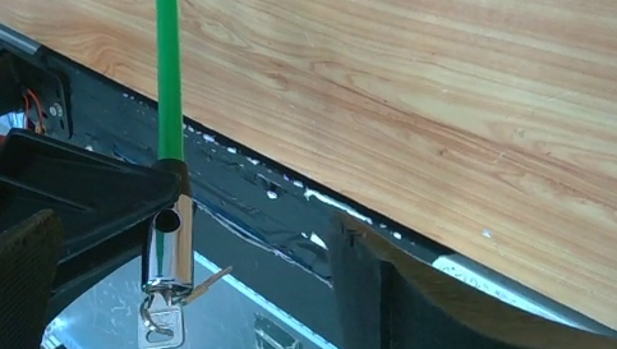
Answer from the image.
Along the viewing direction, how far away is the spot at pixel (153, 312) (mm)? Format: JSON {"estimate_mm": 207}
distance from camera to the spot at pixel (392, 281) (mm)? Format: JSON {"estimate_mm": 99}
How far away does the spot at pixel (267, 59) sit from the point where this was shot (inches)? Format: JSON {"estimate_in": 13.0}
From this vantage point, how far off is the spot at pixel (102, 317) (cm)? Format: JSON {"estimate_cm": 66.4}
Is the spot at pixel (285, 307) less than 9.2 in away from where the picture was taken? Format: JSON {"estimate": false}
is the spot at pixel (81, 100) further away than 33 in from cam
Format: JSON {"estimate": false}
